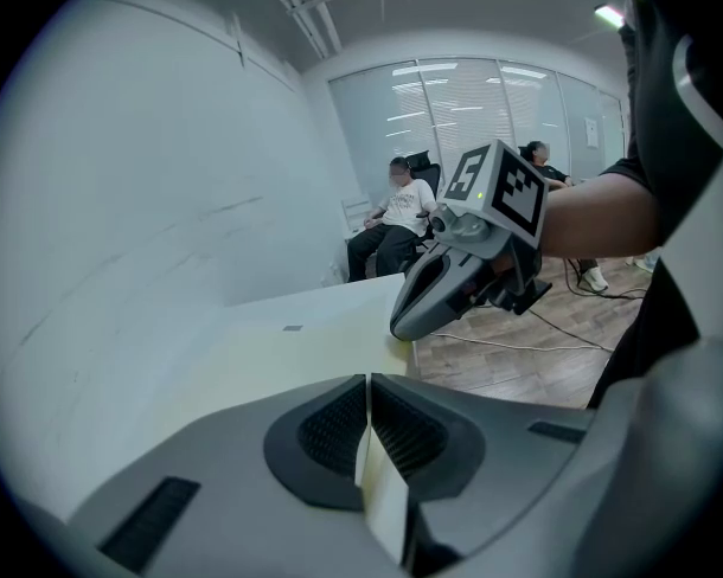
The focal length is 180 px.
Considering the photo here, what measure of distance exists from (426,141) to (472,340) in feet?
7.387

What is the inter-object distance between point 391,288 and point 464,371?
0.842 metres

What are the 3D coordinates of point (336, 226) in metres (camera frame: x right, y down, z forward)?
(-0.281, -0.685, 1.897)

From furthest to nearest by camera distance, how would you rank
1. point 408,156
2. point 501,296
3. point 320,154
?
point 320,154 → point 408,156 → point 501,296

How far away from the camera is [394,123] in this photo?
166.2cm

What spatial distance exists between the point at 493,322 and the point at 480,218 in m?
1.244

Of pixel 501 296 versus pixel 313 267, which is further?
pixel 313 267

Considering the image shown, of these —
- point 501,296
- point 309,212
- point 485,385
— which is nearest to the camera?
point 501,296

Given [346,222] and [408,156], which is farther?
[346,222]

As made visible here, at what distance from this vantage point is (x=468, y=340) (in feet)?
3.285

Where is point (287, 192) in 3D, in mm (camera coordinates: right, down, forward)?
(-482, -627, 1034)

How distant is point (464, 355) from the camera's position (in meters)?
0.933

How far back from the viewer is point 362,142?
72.09 inches

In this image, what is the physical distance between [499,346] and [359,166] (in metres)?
2.356

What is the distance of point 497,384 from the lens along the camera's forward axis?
72.3cm

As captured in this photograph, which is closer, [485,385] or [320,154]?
[485,385]

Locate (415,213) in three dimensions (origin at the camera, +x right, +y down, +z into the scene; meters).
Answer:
(0.466, -0.653, 1.445)

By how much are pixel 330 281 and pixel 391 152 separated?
1.774m

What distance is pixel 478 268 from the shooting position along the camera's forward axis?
0.121 m

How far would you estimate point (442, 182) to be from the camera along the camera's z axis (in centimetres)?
198.4

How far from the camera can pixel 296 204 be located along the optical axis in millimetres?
1131

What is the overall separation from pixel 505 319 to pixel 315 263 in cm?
140.0

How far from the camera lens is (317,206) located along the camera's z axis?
4.817 ft
